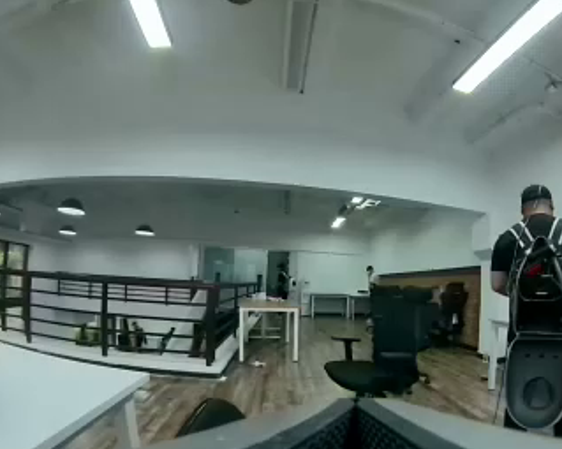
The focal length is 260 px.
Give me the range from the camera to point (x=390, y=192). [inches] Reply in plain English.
Relative to the camera, point (x=390, y=192) sits at a depth of 123.1 in.
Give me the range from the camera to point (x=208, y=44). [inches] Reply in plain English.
Relative to the camera, point (x=208, y=44) sits at a depth of 114.4 in.
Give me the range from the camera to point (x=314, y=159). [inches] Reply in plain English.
Relative to the camera, point (x=314, y=159) sits at a depth of 127.2 in.
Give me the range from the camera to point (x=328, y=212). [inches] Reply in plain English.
Relative to the camera, point (x=328, y=212) sits at a depth of 212.8 in.
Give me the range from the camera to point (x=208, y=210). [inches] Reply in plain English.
Relative to the camera, point (x=208, y=210) sits at a depth of 210.3 in.
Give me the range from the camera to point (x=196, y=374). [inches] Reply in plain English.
Relative to the camera, point (x=196, y=374) sits at a depth of 105.0 in.
